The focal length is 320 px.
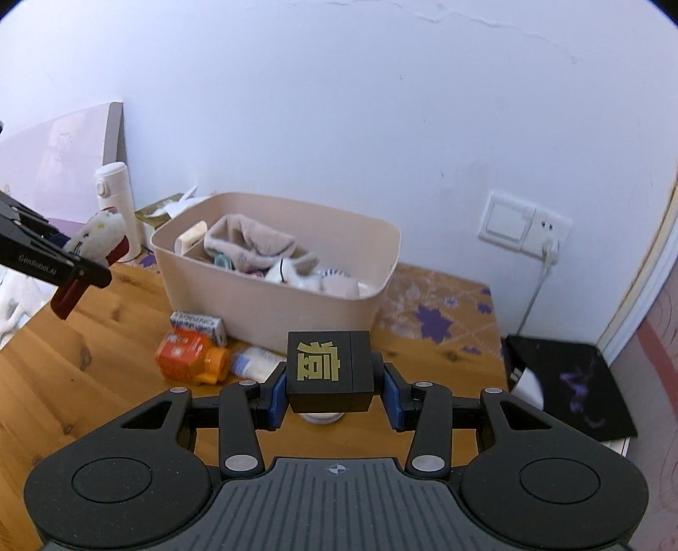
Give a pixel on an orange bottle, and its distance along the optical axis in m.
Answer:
(190, 354), 0.301 m

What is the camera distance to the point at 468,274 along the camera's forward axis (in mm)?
560

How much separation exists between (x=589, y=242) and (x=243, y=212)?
625 mm

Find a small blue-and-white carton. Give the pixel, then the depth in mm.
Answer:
(198, 325), 327 mm

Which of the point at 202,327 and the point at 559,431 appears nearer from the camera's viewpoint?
the point at 559,431

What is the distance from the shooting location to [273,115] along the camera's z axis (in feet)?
1.53

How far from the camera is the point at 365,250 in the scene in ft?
1.50

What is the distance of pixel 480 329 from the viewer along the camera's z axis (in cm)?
45.1

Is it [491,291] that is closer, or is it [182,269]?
[182,269]

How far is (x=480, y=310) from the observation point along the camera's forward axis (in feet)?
1.61

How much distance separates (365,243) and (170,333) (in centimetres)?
29.1

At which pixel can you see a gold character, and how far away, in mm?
(329, 371), 116 mm

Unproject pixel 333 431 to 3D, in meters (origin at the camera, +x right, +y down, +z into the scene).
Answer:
(-0.011, 0.137, 0.297)

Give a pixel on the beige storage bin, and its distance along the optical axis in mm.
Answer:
[296, 305], 295 mm

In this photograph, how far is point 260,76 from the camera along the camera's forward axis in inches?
16.81

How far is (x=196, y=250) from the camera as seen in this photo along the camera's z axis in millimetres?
434

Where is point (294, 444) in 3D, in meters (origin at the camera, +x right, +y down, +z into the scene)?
(-0.048, 0.145, 0.280)

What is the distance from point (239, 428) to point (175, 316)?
0.31m

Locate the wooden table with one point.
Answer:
(63, 382)

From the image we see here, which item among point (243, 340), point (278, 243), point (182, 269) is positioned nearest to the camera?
point (182, 269)

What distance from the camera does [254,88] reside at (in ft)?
1.45

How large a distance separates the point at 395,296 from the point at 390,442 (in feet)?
0.82
